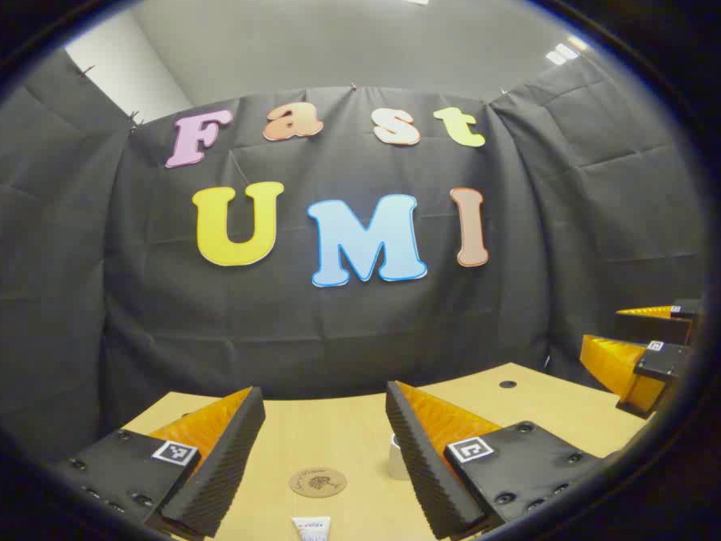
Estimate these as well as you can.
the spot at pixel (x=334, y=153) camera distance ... 97 cm
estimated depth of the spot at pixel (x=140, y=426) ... 35 cm
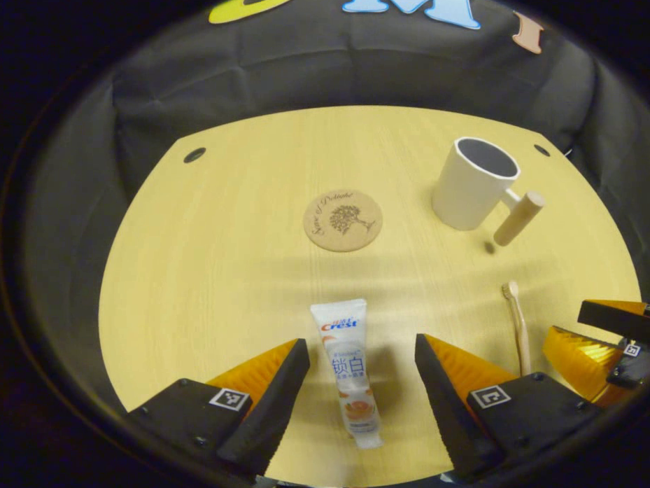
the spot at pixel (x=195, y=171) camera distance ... 41 cm
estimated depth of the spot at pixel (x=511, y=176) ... 18 cm
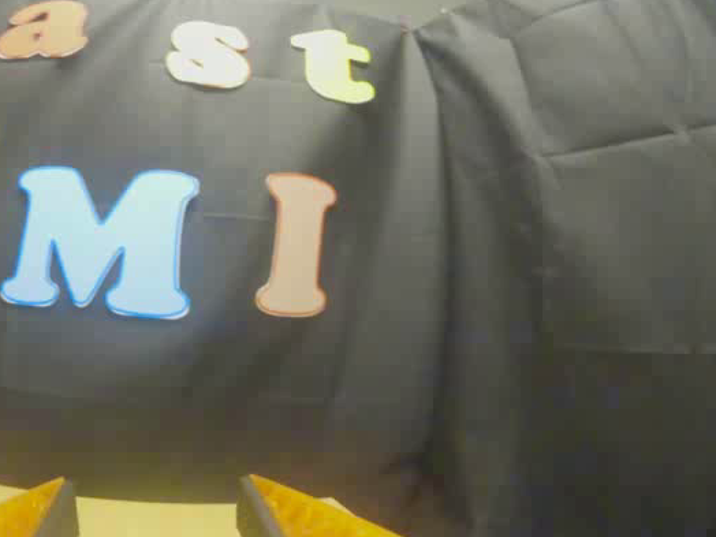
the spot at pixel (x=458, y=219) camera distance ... 91 cm
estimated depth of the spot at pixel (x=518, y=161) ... 87 cm
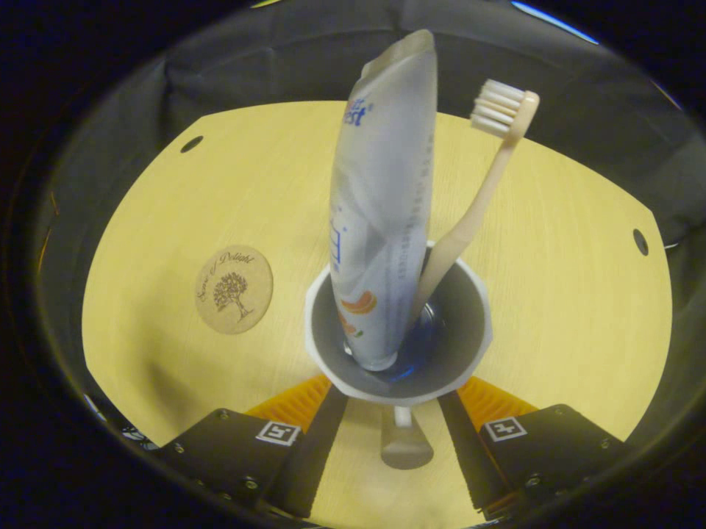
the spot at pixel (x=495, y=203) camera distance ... 22 cm
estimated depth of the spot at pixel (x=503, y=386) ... 14 cm
